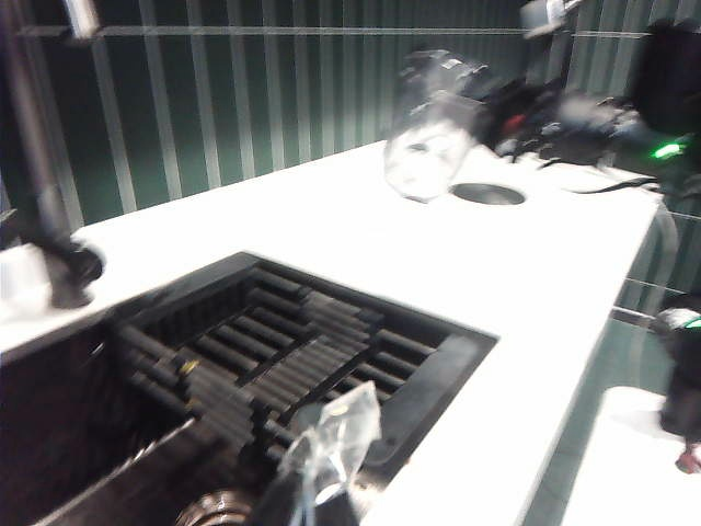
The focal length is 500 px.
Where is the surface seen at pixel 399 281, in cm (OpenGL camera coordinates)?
(5.3, -2.3, -67.6)

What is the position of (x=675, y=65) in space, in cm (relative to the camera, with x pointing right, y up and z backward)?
(22.8, 14.4, -36.0)

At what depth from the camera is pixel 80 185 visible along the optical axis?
2.106 feet

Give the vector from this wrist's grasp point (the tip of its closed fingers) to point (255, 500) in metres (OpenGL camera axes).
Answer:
(-0.114, -0.241, -0.496)

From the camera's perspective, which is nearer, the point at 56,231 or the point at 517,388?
the point at 517,388

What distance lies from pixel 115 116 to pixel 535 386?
606 millimetres

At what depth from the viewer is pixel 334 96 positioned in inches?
40.50

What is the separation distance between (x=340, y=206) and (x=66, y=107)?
47.7 cm

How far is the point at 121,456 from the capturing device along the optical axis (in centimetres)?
62.4

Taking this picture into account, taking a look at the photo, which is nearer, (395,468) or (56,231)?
(395,468)

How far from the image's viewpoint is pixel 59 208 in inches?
21.29

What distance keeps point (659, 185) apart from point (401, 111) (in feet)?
0.716

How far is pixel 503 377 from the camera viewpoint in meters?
0.495

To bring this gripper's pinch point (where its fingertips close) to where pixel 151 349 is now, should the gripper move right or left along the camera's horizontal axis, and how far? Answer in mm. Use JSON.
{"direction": "left", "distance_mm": 213}

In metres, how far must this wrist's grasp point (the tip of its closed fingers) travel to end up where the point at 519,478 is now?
0.345

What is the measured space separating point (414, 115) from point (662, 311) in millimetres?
320

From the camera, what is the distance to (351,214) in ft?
2.997

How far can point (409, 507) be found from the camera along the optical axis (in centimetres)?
35.9

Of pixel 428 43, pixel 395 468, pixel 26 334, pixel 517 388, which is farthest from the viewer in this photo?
pixel 428 43

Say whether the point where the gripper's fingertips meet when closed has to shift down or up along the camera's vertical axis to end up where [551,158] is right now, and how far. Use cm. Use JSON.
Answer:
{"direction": "up", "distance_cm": 12.7}

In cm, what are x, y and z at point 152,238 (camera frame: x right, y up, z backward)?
(-30.6, 3.8, -73.6)

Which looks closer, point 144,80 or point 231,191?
point 144,80

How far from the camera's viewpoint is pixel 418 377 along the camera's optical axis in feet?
1.560

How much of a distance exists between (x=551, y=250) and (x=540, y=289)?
0.145m

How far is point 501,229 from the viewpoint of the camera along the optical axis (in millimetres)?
862

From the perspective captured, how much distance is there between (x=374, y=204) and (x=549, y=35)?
1.946 feet

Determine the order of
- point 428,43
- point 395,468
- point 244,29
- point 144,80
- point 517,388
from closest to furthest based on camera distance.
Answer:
point 395,468, point 517,388, point 144,80, point 244,29, point 428,43
